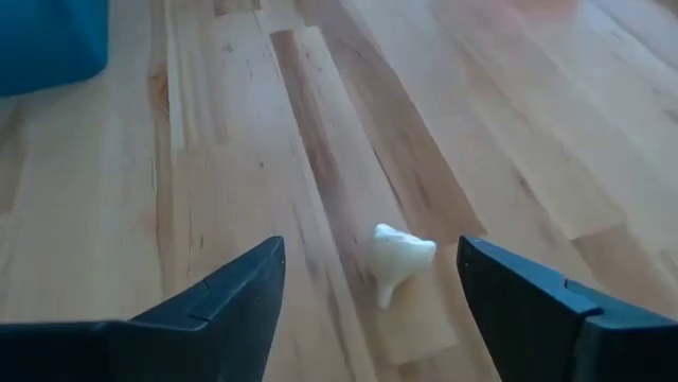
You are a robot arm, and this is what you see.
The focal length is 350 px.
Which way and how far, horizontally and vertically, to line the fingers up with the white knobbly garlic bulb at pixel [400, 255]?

right 16mm; down 32mm

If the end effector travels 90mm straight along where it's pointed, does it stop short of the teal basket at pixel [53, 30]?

yes

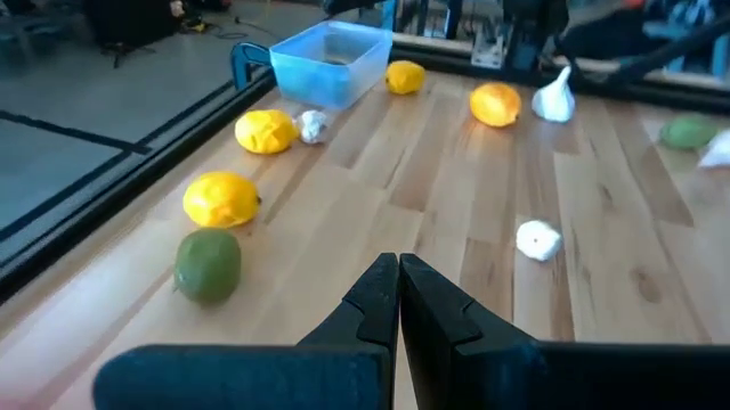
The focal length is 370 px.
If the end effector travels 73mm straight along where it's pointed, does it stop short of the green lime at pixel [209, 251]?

yes

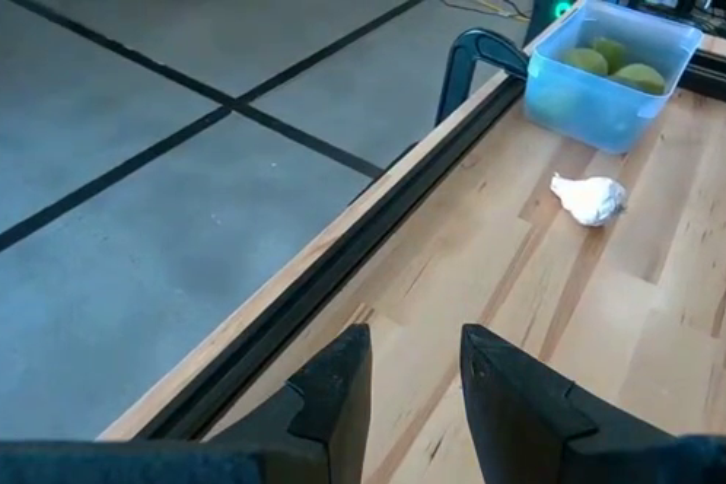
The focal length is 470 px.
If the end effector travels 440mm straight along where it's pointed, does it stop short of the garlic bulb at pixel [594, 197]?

no

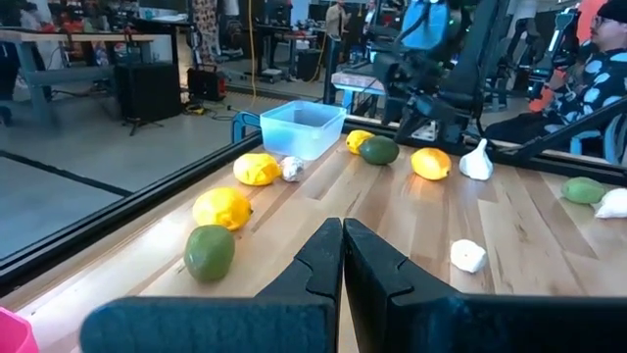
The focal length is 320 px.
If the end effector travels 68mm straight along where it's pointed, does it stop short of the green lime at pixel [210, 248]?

yes

